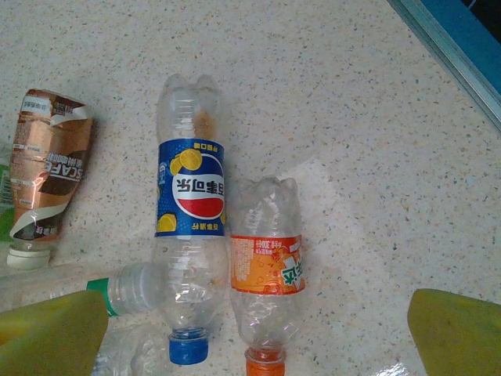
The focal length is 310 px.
If someone blew on the copper-labelled bottle at x=47, y=176 from the side facing the middle of the photo, which way would it drift in the image, right or left?
A) right
B) left
B

If the arm picks up objects in order from the left of the image to the right, which does it grab first, the blue-labelled bottle at x=188, y=227 or the orange-labelled bottle at x=266, y=274?
A) the blue-labelled bottle
B) the orange-labelled bottle
A

Pulling the copper-labelled bottle at x=47, y=176 to centre it in the picture: is the leading edge its right or left side?
A) left
B) right
B

Drawing a vertical line through the orange-labelled bottle at x=266, y=274, how many of the blue-labelled bottle at x=188, y=227 and the orange-labelled bottle at x=266, y=274 lie strictly to its right in the picture: none or one?
A) none
B) one
A

